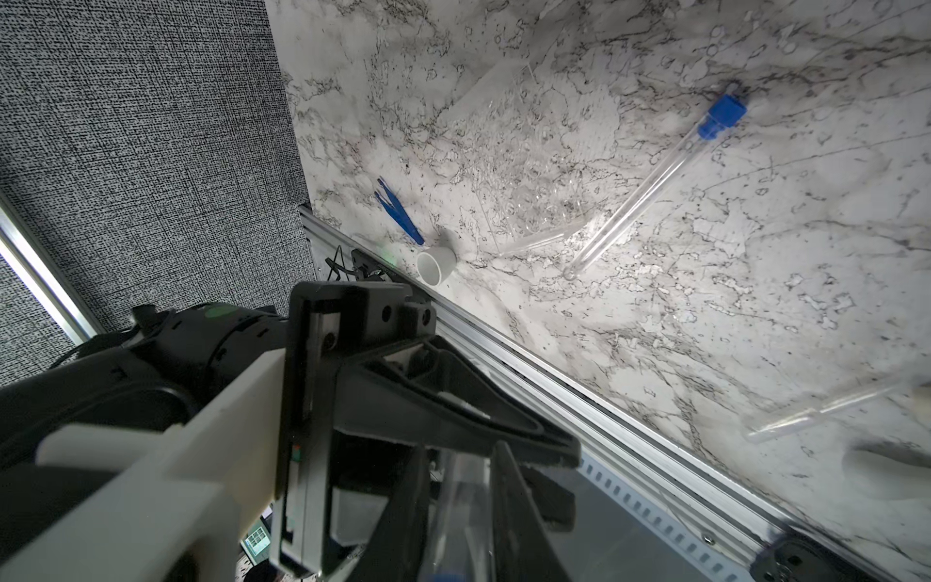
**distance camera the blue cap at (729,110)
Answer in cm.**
17.9 cm

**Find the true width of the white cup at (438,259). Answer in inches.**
2.0 in

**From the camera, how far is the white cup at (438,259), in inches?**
15.1 in

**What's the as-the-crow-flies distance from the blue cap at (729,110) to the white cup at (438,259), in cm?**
27.3 cm

